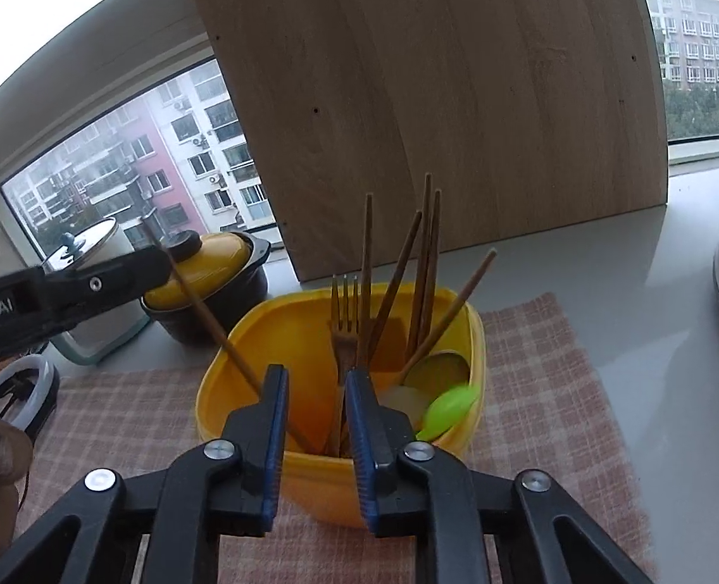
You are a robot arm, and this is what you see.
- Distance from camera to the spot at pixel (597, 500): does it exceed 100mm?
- Yes
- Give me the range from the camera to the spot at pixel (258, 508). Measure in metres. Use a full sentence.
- Along the camera's viewing axis, the spot at pixel (258, 508) is 0.067m out.
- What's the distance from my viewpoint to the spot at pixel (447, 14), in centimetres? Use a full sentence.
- Looking through the camera, the spot at pixel (447, 14) is about 33.3cm away.
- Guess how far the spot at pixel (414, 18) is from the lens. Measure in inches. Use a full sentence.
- From where the picture was taken, the spot at pixel (414, 18) is about 13.3in away.
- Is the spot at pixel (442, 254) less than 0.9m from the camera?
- Yes
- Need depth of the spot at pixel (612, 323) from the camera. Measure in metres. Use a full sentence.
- The range from the camera to the spot at pixel (612, 323) is 0.321m.
